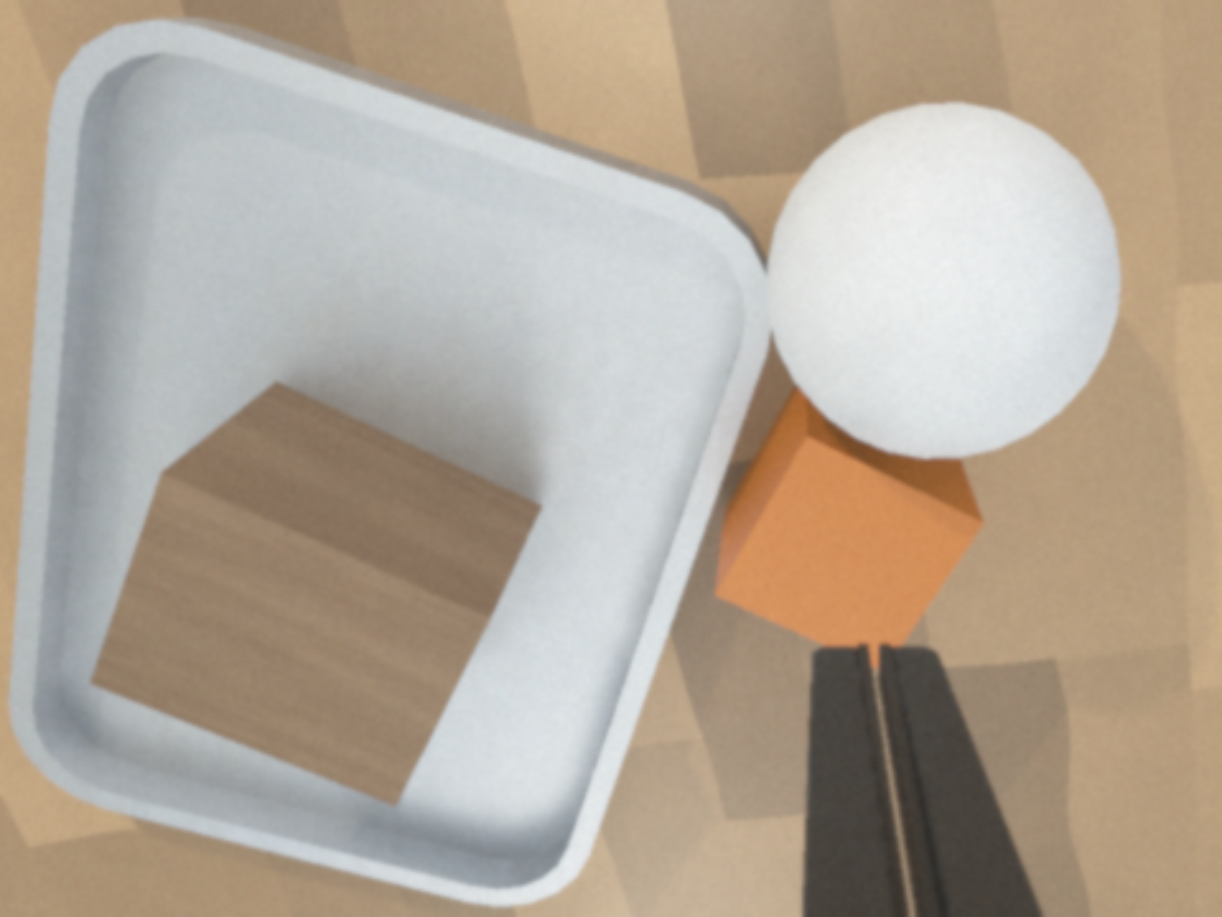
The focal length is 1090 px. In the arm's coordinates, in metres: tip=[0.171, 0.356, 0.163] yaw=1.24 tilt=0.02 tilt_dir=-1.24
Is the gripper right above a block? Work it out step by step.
Block: pixel (841, 533)
Spot straight below the gripper: (834, 359)
Gap right in the picture ≈ 0.002 m
Gap up in the picture ≈ -0.044 m
Picture right, in the arm's axes = (cos(yaw), sin(yaw)) = (cos(1.24), sin(1.24)) = (0.325, 0.946)
Picture up, in the arm's axes = (-sin(yaw), cos(yaw)) = (-0.946, 0.325)
Move = gap right × picture right + gap up × picture up = 0.002 × (0.325, 0.946) + (-0.044) × (-0.946, 0.325) = (0.042, -0.012) m
Target = tip + move = (0.171, 0.356) + (0.042, -0.012) = (0.213, 0.344) m
Distance to move = √(0.042² + (-0.012)²) = 0.044 m
Lined up (within 0.02 m)? 0.044 ≥ 0.02, so no
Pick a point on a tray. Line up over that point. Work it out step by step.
Tray: pixel (416, 340)
Spot straight below the gripper: (834, 359)
Gap right in the picture ≈ -0.093 m
Gap up in the picture ≈ -0.014 m
Picture right, in the arm's axes = (cos(yaw), sin(yaw)) = (cos(1.24), sin(1.24)) = (0.325, 0.946)
Picture up, in the arm's axes = (-sin(yaw), cos(yaw)) = (-0.946, 0.325)
Move = gap right × picture right + gap up × picture up = -0.093 × (0.325, 0.946) + (-0.014) × (-0.946, 0.325) = (-0.017, -0.093) m
Target = tip + move = (0.171, 0.356) + (-0.017, -0.093) = (0.154, 0.263) m
Distance to move = √((-0.017)² + (-0.093)²) = 0.095 m
Already lined up (within 0.02 m)? 0.095 ≥ 0.02, so no
